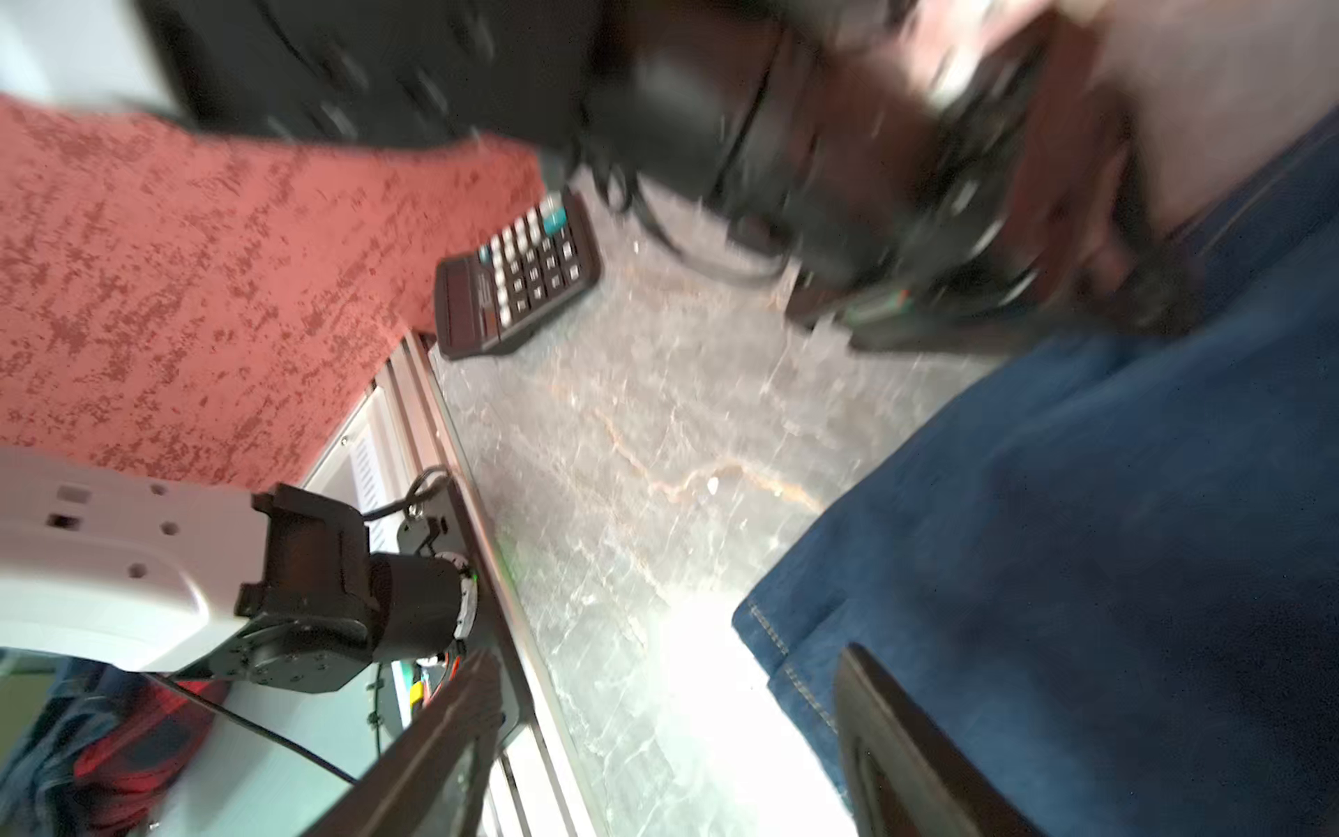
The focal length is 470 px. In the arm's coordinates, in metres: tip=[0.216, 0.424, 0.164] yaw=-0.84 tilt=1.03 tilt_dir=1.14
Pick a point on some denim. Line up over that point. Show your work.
Denim: at (1123, 608)
Going straight down, the gripper lands at: (849, 664)
Gap right in the picture: about 0.092 m
Gap up in the picture: about 0.017 m
Picture right, in the arm's axes = (cos(yaw), sin(yaw)) = (cos(-0.84), sin(-0.84)) = (0.667, -0.745)
Picture up, in the arm's axes = (-sin(yaw), cos(yaw)) = (0.745, 0.667)
Move = gap right * picture right + gap up * picture up = 0.092 * (0.667, -0.745) + 0.017 * (0.745, 0.667) = (0.074, -0.057) m
New position = tip + move = (0.216, 0.424) + (0.074, -0.057) = (0.290, 0.367) m
Distance to move = sqrt(0.074^2 + (-0.057)^2) = 0.093 m
Lined up already (within 0.02 m)? 0.093 >= 0.02, so no
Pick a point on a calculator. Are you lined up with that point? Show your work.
Calculator: at (499, 291)
Going straight down, the gripper lands at: (849, 664)
Gap right in the picture: about -0.236 m
Gap up in the picture: about 0.263 m
Picture right, in the arm's axes = (cos(yaw), sin(yaw)) = (cos(-0.84), sin(-0.84)) = (0.667, -0.745)
Picture up, in the arm's axes = (-sin(yaw), cos(yaw)) = (0.745, 0.667)
Move = gap right * picture right + gap up * picture up = -0.236 * (0.667, -0.745) + 0.263 * (0.745, 0.667) = (0.039, 0.351) m
New position = tip + move = (0.216, 0.424) + (0.039, 0.351) = (0.255, 0.775) m
Distance to move = sqrt(0.039^2 + 0.351^2) = 0.353 m
Lined up (within 0.02 m)? 0.353 >= 0.02, so no
